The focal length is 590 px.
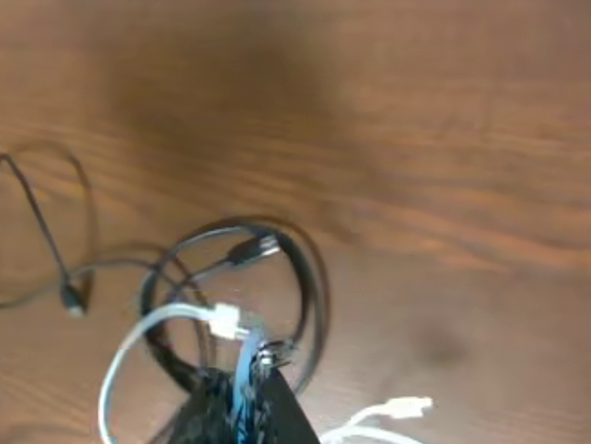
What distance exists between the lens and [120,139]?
1.621 feet

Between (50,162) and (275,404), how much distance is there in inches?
19.26

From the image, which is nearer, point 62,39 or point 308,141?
point 308,141

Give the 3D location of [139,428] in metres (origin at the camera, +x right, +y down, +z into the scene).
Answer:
(-0.122, 0.160, 0.450)

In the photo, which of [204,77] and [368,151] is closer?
[368,151]

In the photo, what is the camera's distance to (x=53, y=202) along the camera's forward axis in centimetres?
50.5

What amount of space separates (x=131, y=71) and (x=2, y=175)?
0.161m

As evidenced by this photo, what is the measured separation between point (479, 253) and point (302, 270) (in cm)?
11.9

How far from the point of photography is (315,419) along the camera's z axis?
0.413m

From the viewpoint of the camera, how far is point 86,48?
520mm

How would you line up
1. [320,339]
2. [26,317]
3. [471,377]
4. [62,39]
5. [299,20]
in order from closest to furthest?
[471,377]
[320,339]
[299,20]
[26,317]
[62,39]

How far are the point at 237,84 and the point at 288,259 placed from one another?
0.483 feet

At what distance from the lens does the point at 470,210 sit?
0.406m

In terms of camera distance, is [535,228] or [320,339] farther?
[320,339]

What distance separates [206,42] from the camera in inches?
19.05

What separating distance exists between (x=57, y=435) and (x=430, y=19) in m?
0.436

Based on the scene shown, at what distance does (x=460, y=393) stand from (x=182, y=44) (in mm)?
342

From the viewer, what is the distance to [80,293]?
0.483 m

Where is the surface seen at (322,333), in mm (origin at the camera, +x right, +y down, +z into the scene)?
(18, 78, 421)

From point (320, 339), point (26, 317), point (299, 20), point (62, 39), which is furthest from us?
point (62, 39)

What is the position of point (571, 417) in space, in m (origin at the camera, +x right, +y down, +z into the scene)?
(0.162, 0.116, 0.372)

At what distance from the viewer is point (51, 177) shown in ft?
1.673

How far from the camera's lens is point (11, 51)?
0.548 m
